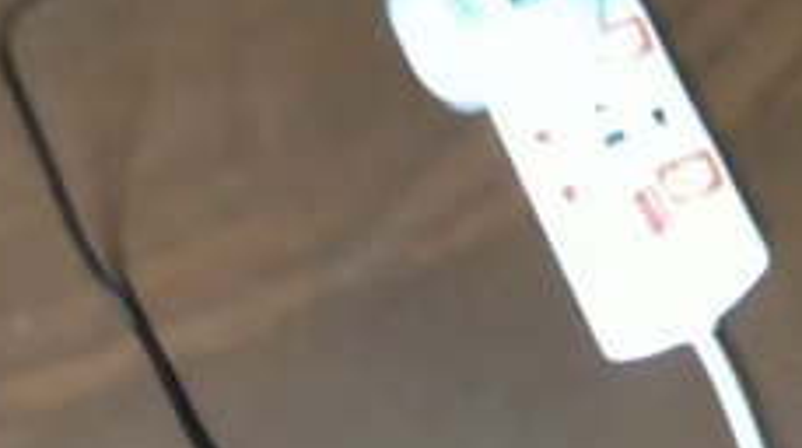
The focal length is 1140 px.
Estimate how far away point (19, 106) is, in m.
0.46
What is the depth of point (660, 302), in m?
0.38
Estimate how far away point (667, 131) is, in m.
0.40
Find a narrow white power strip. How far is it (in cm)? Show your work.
Position in the image: (523, 22)
Endpoints: (590, 324), (757, 236)
Span in the image = sqrt((757 - 590)^2 + (324 - 236)^2) = 189 px
True span ≈ 6.5 cm
Depth = focal length * true span / span in the image = 1140 * 6.5 / 189 = 39.2 cm
